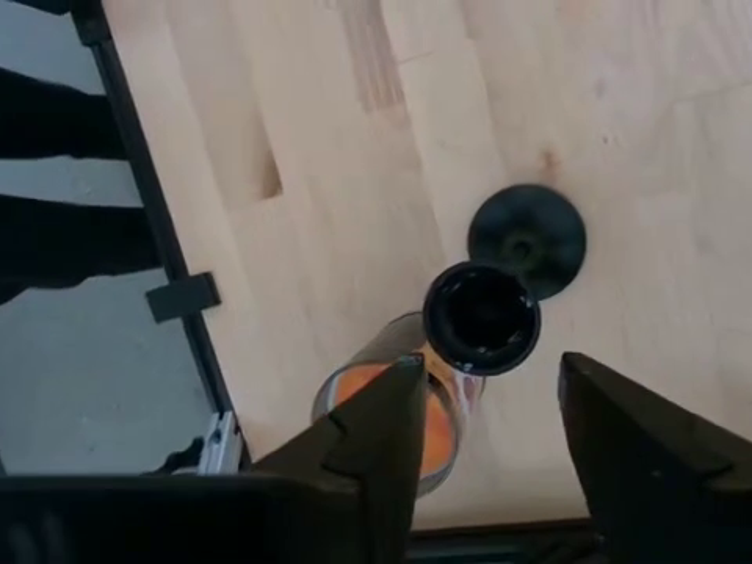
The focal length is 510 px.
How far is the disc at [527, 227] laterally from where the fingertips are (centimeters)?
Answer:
3.7 centimeters to the right, approximately.
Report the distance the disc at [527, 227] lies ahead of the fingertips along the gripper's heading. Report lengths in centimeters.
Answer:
That'd be 18.5 centimeters.
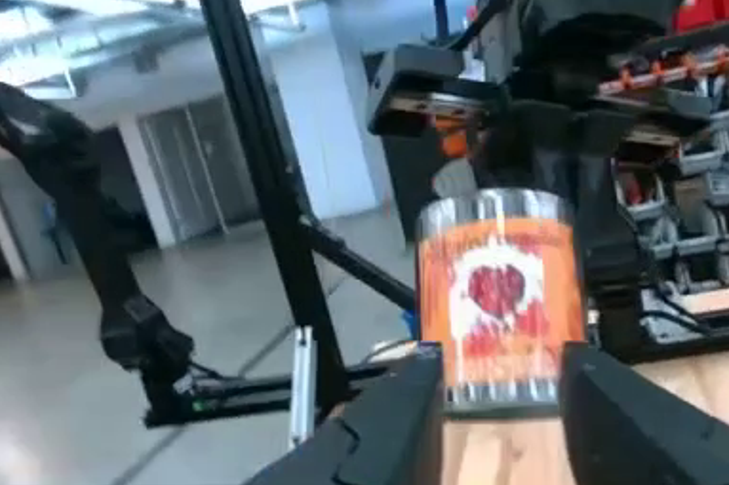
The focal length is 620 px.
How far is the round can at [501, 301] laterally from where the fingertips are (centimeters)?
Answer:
1.4 centimeters to the right, approximately.
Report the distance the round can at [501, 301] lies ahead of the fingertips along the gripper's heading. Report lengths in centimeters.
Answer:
That'd be 12.6 centimeters.
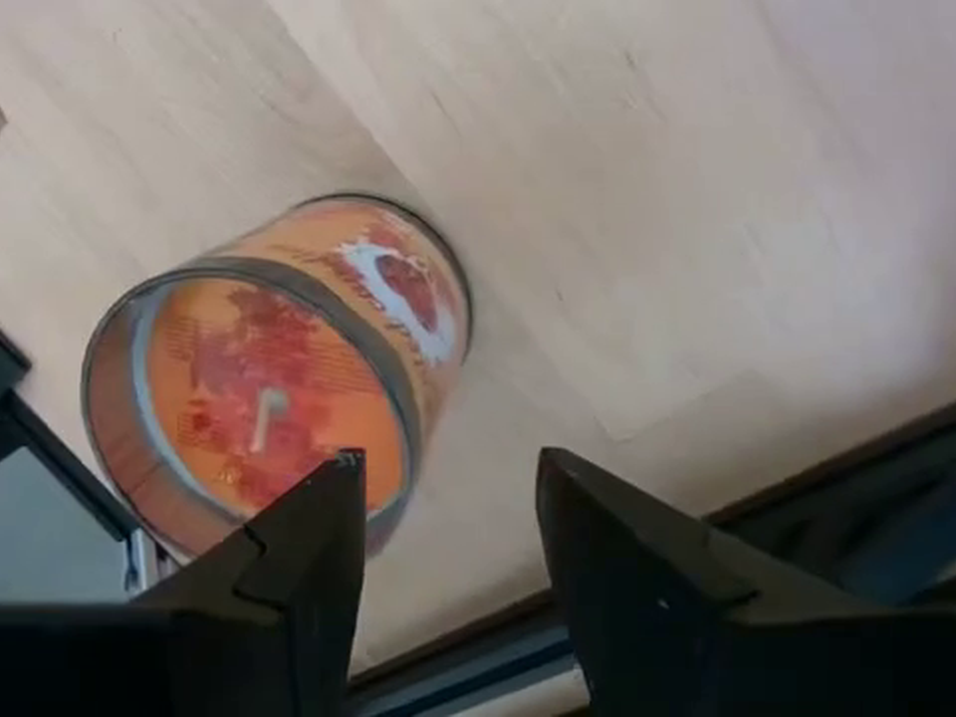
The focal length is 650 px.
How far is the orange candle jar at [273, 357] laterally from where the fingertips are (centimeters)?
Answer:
3.4 centimeters to the left, approximately.
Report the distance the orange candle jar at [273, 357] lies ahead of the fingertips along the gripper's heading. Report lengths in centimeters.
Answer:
That'd be 3.3 centimeters.
